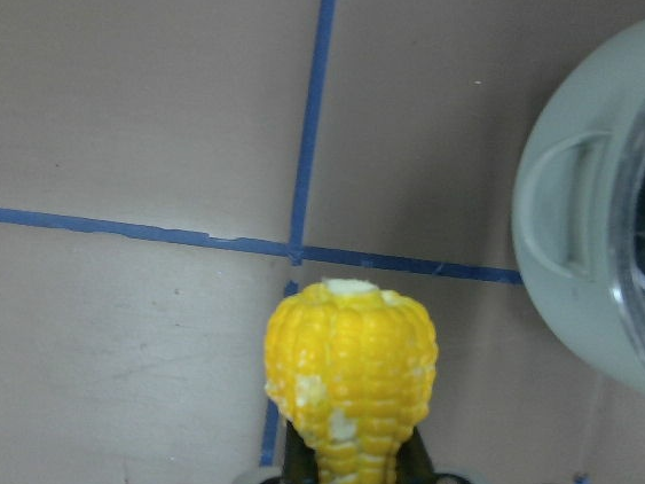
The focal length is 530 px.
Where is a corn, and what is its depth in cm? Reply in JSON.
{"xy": [351, 344], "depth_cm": 13.7}
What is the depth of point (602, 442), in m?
0.397
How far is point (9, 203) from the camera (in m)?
0.374
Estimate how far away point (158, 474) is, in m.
0.400
